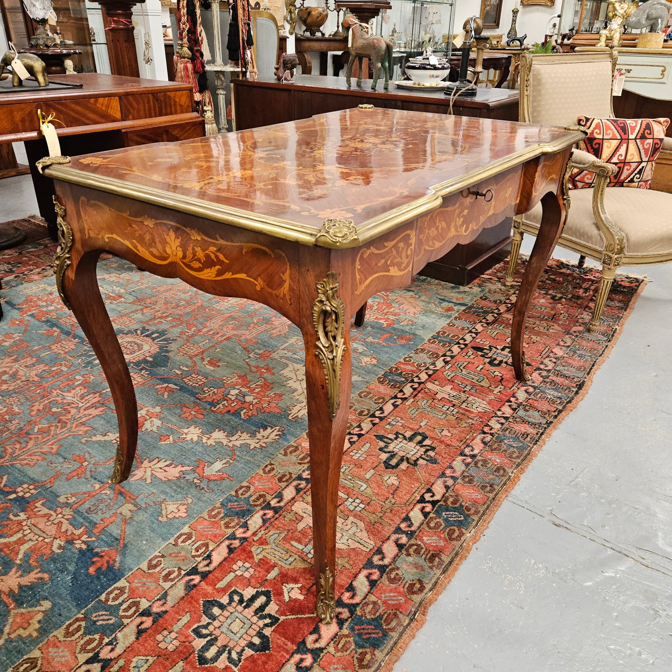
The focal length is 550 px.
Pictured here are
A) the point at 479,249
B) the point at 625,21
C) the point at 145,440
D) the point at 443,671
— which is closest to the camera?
the point at 443,671

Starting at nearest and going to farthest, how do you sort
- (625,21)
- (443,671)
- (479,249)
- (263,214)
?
(263,214) < (443,671) < (479,249) < (625,21)

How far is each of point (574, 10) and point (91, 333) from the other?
7257 mm

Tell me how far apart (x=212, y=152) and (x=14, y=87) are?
197cm

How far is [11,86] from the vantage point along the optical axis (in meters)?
2.79

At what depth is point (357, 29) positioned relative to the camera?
10.5ft

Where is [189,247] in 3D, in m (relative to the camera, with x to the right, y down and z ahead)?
(-0.31, -0.19, 1.16)

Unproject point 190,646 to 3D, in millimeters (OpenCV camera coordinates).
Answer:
(-325, 696, 1231)

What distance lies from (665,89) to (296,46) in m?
4.63

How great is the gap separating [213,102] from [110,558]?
4192 millimetres

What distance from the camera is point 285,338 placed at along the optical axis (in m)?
2.53

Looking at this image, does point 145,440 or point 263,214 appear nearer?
point 263,214

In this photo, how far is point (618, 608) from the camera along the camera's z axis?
1.37 m

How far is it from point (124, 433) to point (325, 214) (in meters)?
1.01

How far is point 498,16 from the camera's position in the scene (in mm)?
9703

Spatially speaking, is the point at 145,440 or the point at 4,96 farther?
the point at 4,96

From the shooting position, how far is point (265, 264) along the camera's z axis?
1.06 metres

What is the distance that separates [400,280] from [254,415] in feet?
3.26

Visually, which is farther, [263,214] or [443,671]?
[443,671]

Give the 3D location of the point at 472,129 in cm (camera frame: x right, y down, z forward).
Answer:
(47, -71, 190)

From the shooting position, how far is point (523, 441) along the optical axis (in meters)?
1.93

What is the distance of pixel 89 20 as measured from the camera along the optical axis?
5172 millimetres

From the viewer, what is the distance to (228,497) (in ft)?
5.40
